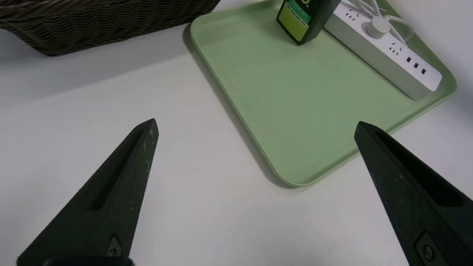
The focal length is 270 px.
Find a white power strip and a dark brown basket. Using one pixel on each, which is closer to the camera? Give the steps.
White power strip: pixel (410, 73), depth ≈ 38.7 cm
Dark brown basket: pixel (67, 19), depth ≈ 25.5 cm
Depths: 25.5 < 38.7
Answer: dark brown basket
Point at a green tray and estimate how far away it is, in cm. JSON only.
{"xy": [304, 89], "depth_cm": 36.9}
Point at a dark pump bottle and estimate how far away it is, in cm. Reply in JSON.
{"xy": [311, 3], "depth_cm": 34.3}
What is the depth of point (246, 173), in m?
0.30
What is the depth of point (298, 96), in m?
0.36
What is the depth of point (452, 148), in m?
0.39
